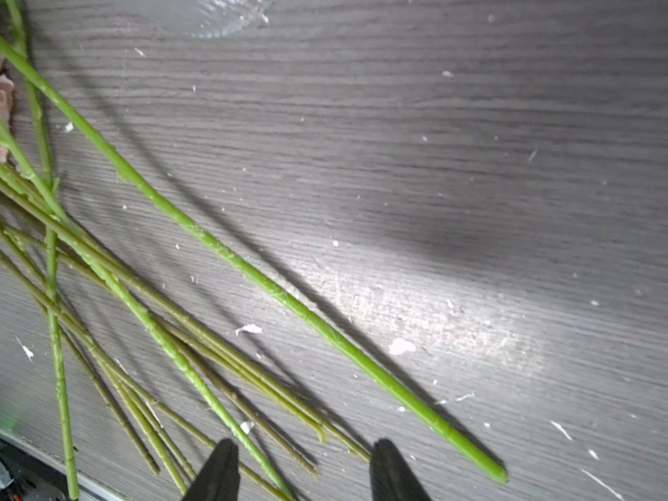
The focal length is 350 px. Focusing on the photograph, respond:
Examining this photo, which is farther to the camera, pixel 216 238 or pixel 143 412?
pixel 143 412

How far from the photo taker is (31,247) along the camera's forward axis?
0.207 m

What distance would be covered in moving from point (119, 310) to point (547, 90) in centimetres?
22.5

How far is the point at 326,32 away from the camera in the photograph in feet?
0.411

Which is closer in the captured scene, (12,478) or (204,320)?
(204,320)

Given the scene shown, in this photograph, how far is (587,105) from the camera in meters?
0.111

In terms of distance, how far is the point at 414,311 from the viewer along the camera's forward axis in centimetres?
14.6

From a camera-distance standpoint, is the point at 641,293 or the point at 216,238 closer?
the point at 641,293

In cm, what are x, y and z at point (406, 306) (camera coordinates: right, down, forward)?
(2.9, 2.2, 14.6)

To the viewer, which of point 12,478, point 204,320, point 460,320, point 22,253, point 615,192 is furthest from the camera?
point 12,478

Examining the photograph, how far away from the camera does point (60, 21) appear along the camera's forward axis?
15.6 centimetres

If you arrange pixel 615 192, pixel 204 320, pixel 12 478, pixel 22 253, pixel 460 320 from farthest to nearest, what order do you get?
pixel 12 478 → pixel 22 253 → pixel 204 320 → pixel 460 320 → pixel 615 192

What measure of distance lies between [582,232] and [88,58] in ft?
0.697

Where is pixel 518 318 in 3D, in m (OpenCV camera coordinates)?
(0.066, 0.024, 0.135)

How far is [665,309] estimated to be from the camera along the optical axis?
12.0 centimetres

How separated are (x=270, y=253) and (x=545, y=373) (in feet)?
0.385

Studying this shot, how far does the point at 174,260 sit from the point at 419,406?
134 millimetres

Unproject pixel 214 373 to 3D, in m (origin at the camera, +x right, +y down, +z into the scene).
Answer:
(-0.067, 0.064, 0.192)

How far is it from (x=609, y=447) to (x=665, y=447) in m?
0.015

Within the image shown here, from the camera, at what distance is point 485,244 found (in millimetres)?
130

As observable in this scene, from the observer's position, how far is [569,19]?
106 millimetres

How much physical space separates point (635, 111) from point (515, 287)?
58 mm

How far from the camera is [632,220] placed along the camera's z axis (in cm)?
11.6
